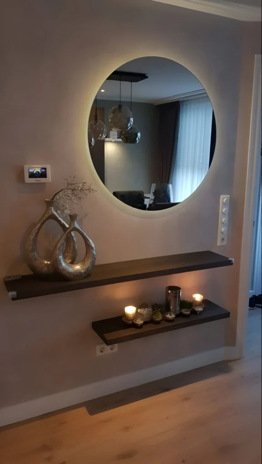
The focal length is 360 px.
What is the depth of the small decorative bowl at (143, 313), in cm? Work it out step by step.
Edge pixels: (144, 303), (144, 321)
Real size: about 9.2 cm
Apparent size = 321 - 303 = 18 px
Depth = focal length * real size / apparent size = 360 * 9.2 / 18 = 184.0 cm
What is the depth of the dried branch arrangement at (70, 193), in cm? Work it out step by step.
Edge pixels: (56, 211), (86, 182)
Real size: about 19.6 cm
Apparent size = sqrt((86 - 56)^2 + (211 - 182)^2) = 42 px
Depth = focal length * real size / apparent size = 360 * 19.6 / 42 = 168.0 cm
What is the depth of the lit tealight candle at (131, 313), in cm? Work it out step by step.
Edge pixels: (130, 305), (130, 320)
Real size: about 7.5 cm
Apparent size = 320 - 305 = 15 px
Depth = focal length * real size / apparent size = 360 * 7.5 / 15 = 180.0 cm
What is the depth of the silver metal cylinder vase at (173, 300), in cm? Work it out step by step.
Edge pixels: (174, 285), (172, 313)
Real size: about 14.9 cm
Apparent size = sqrt((174 - 172)^2 + (313 - 285)^2) = 28 px
Depth = focal length * real size / apparent size = 360 * 14.9 / 28 = 191.6 cm
